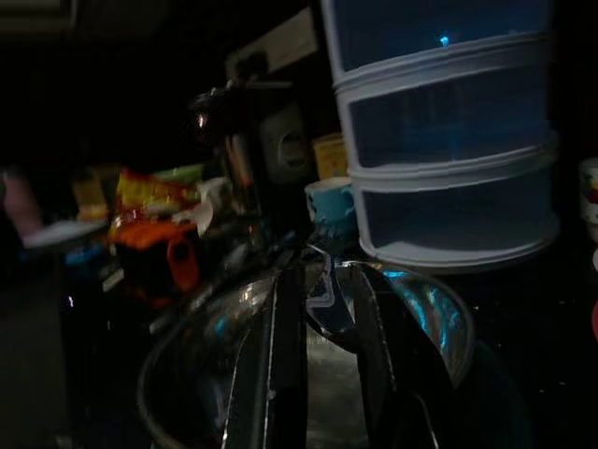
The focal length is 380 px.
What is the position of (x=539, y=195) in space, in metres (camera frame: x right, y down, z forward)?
(0.285, -0.027, 0.446)

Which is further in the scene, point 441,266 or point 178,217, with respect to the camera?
point 178,217

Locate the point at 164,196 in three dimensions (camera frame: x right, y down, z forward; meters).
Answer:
(-0.332, -0.053, 0.946)

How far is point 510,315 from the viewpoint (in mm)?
311

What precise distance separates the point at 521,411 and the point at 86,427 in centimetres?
29.9

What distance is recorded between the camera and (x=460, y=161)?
369 mm

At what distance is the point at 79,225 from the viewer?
107.8cm

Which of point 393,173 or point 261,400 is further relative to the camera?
point 393,173

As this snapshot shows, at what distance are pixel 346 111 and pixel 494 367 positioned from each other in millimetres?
297

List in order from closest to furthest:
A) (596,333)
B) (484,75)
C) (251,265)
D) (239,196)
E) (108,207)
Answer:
1. (596,333)
2. (484,75)
3. (251,265)
4. (239,196)
5. (108,207)

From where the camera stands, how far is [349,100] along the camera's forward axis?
42.3 cm

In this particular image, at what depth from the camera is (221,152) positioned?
2.108ft

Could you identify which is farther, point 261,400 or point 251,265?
point 251,265

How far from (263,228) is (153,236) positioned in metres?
0.201

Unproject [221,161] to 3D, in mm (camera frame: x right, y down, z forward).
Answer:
(-133, -99, 662)

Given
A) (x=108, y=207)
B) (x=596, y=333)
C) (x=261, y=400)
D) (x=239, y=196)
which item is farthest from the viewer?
(x=108, y=207)

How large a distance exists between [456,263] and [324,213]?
24.7 centimetres

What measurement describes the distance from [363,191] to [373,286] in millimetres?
370

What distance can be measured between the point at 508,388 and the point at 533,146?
23.8cm

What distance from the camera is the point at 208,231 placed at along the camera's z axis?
691 millimetres

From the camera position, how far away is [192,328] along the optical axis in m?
0.244

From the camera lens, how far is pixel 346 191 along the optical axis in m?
0.583

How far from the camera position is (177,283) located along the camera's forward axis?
1.553ft
